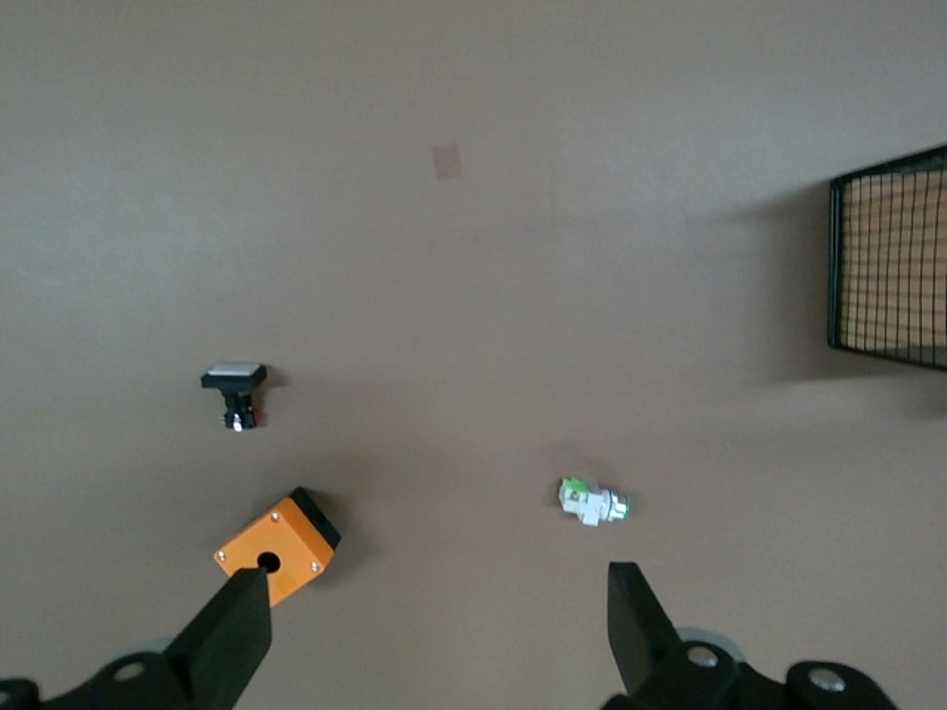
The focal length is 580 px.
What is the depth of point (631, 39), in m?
0.50
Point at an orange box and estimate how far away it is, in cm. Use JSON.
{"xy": [293, 539], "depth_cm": 51.0}
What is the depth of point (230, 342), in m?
0.55
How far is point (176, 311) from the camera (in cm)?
54.2
